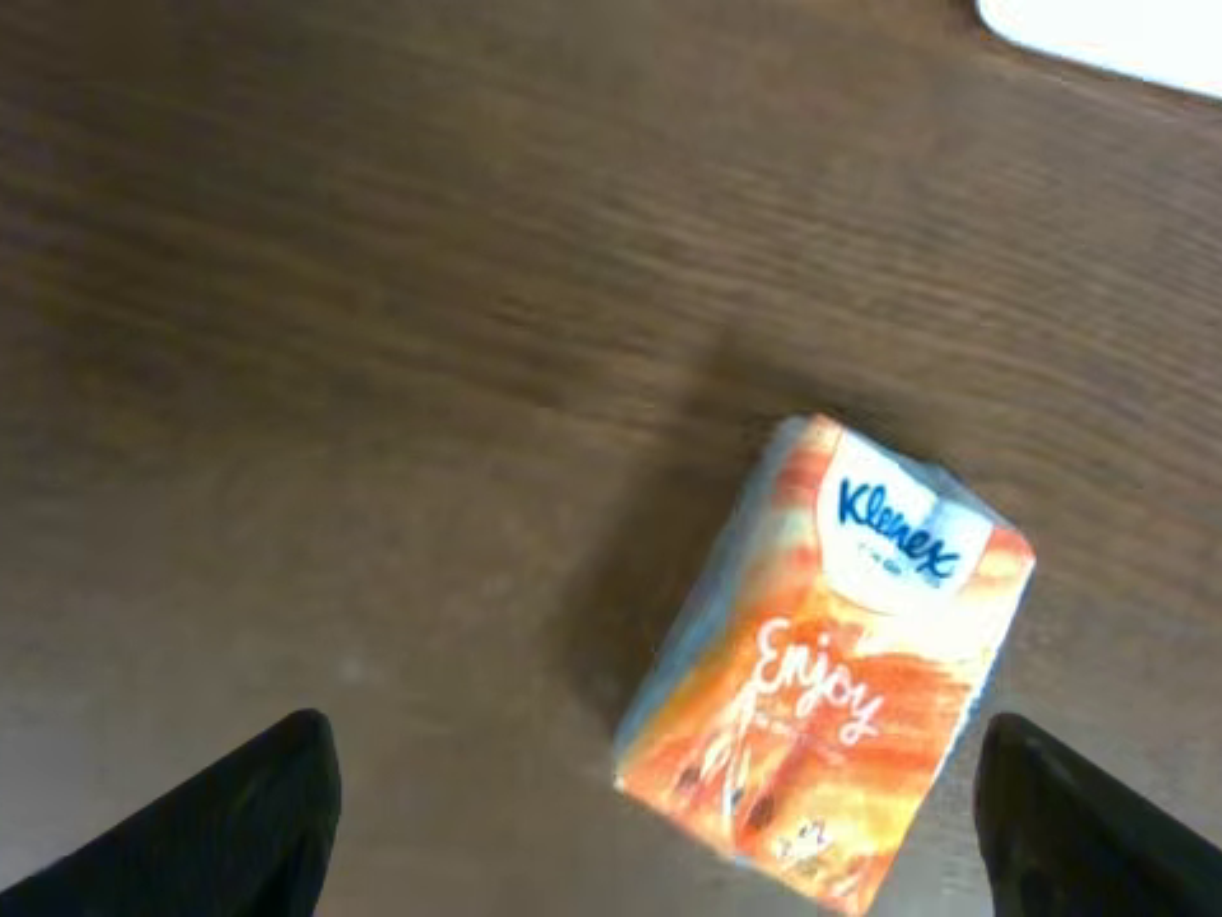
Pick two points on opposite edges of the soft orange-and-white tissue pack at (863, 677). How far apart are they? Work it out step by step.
Physical span ≈ 5.2 cm
Endpoints: (694, 590), (961, 728)
Span in pixels = sqrt((961 - 694)^2 + (728 - 590)^2) = 301 px
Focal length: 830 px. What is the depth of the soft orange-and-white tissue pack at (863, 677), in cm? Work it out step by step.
Distance = focal length * physical span / span in pixels = 830 * 5.2 / 301 = 14.3 cm
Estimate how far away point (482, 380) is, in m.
0.167
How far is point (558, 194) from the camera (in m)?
0.170
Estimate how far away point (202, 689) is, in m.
0.159
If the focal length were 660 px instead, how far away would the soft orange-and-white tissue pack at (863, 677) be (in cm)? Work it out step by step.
Distance = focal length * physical span / span in pixels = 660 * 5.2 / 301 = 11.4 cm
